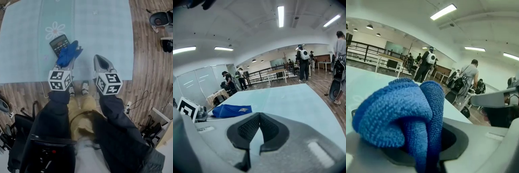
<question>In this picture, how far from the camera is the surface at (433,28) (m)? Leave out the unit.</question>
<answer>3.22</answer>
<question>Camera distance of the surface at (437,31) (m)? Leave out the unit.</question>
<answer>3.46</answer>
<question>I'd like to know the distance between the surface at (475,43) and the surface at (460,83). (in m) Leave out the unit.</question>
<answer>3.62</answer>
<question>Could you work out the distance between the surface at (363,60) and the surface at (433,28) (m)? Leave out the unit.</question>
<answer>4.35</answer>
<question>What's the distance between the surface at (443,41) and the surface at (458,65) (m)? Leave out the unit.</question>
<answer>2.34</answer>
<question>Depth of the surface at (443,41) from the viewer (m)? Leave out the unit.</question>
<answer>3.99</answer>
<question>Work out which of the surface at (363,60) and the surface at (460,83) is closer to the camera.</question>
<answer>surface at (460,83)</answer>
